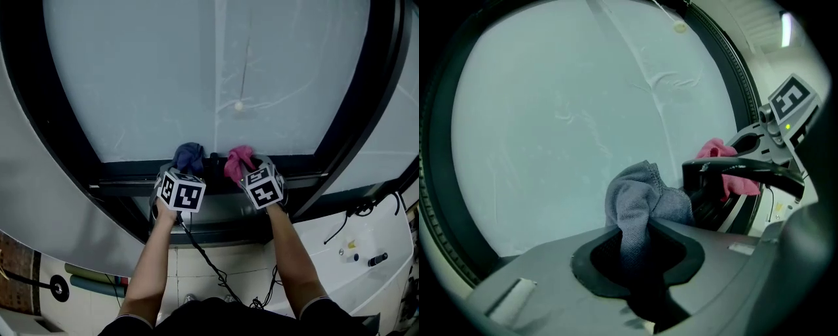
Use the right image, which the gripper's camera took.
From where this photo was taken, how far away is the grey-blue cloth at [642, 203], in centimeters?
9.9 cm
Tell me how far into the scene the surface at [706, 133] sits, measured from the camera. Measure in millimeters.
181 mm
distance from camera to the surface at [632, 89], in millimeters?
120 mm
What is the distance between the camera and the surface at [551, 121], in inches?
3.8 in
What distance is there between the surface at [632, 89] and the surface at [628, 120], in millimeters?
49 mm
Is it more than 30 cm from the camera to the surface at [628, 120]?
nope
